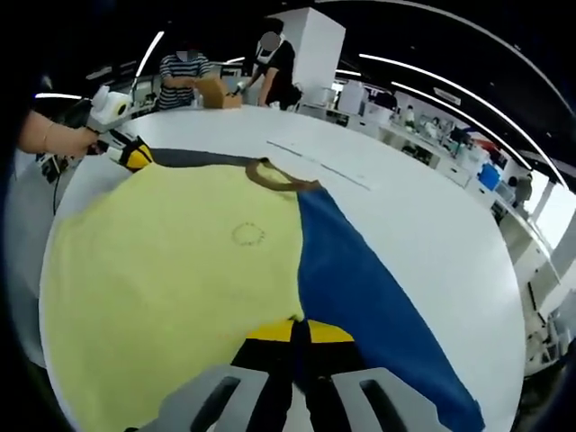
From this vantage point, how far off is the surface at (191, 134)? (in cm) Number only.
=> 46.2
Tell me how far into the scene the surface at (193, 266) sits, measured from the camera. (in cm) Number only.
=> 15.1
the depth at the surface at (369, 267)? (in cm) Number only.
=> 18.4
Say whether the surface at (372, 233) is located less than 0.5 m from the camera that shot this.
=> Yep.
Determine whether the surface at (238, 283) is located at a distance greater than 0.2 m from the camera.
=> Nope.
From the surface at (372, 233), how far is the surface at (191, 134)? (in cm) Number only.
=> 56.6
